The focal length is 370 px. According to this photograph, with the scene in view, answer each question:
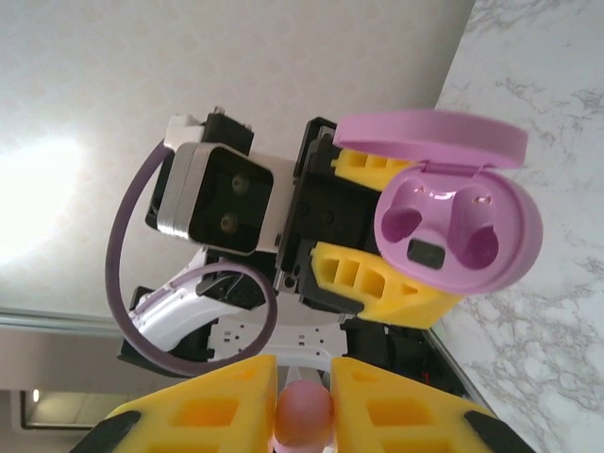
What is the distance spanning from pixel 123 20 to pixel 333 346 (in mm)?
603

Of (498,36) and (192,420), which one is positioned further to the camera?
(498,36)

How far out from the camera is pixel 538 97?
0.464 m

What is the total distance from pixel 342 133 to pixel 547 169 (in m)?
0.427

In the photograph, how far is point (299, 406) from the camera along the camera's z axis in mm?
86

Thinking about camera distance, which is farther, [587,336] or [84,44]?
[84,44]

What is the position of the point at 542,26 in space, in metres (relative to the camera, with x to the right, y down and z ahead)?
(0.312, -0.261, 0.478)

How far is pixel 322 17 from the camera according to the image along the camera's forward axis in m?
0.645

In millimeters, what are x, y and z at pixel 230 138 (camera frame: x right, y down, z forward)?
(-33, -40, 166)

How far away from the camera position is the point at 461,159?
0.098 meters

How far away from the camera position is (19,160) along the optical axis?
637 mm

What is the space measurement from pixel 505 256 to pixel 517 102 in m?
0.494

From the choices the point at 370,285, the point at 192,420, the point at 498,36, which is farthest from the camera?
the point at 498,36

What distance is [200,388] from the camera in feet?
0.234

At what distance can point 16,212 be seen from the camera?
0.672 m

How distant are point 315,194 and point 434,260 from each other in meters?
0.086

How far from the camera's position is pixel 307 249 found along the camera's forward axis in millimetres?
179

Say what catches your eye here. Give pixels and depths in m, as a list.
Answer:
- small pinkish-purple rounded earbud [302, 415]: 0.083 m
